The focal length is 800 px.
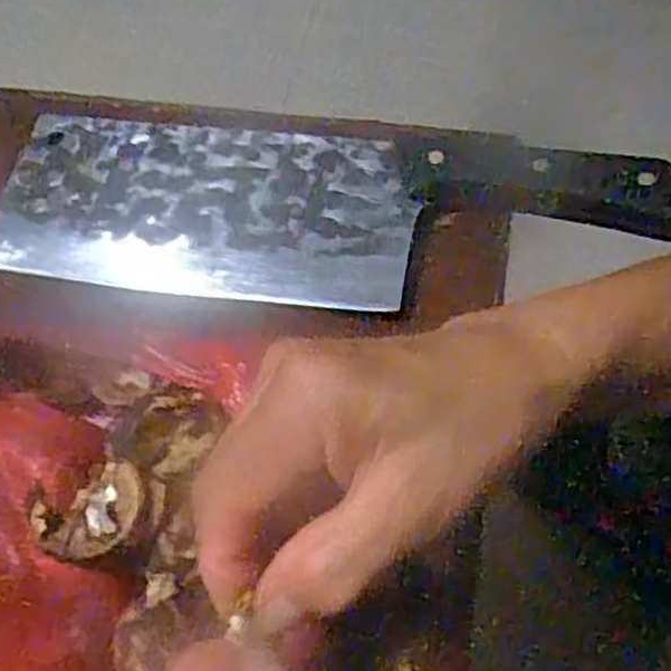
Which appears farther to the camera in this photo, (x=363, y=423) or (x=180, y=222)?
(x=180, y=222)

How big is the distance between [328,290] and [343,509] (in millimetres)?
142

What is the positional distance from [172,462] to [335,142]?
174 millimetres

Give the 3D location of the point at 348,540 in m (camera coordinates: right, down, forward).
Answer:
(0.003, 0.054, 0.210)

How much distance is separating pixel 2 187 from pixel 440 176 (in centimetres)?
20.9

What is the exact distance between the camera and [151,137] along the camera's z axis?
0.388 m

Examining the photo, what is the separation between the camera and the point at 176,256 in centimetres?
35.7

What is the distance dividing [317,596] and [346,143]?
0.746 ft

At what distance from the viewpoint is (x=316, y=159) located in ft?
1.222

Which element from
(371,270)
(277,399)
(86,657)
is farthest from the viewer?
(371,270)

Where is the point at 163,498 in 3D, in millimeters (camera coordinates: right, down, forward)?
(-58, 55, 270)

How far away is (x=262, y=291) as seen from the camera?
343 mm

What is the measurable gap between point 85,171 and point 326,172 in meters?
0.118

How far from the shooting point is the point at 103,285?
35.6cm

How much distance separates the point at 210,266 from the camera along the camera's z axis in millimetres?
353

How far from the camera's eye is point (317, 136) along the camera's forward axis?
37.5cm

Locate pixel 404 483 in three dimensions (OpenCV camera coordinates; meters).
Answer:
(0.018, 0.039, 0.210)

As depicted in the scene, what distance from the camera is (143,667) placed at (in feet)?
0.810

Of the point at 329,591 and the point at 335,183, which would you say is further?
the point at 335,183

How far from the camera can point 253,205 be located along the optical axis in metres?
0.363

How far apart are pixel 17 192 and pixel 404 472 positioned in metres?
0.262

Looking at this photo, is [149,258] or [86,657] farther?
[149,258]

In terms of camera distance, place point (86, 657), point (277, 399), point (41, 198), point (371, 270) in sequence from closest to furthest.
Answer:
point (277, 399)
point (86, 657)
point (371, 270)
point (41, 198)
